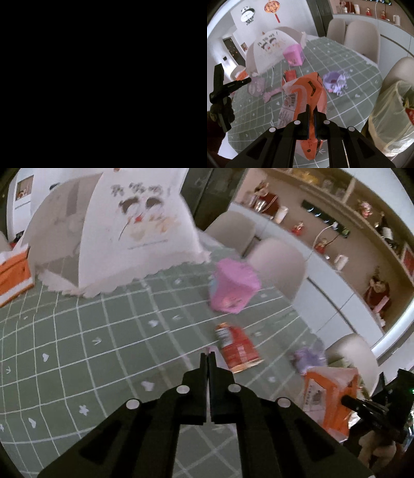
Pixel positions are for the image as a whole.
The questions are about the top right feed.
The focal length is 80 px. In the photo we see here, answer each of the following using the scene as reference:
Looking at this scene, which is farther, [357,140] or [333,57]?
[333,57]

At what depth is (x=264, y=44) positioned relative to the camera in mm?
443

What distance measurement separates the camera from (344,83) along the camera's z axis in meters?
0.193

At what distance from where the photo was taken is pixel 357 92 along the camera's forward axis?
210 mm

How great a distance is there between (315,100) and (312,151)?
0.080 meters

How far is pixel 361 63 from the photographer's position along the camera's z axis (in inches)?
10.88

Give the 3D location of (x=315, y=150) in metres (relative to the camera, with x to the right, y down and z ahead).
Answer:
(0.007, 0.092, 0.089)

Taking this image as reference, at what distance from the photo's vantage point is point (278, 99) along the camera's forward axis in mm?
283

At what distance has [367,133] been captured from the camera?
0.167m

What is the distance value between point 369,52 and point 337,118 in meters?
0.839

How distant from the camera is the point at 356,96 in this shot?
0.204 meters

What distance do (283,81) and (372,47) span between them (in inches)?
33.72

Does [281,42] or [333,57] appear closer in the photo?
[333,57]

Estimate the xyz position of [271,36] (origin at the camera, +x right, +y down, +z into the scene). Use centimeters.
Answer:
(-29.4, -37.5, 45.0)

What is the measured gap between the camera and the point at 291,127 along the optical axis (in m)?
0.070

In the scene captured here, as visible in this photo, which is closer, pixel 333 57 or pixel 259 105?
pixel 259 105

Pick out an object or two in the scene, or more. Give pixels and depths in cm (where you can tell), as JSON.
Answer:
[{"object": "lilac wrapper", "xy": [334, 82]}, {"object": "cloth", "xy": [349, 72], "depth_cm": 26.6}, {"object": "translucent yellowish bin liner", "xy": [390, 116]}]

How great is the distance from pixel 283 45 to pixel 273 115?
0.462 m
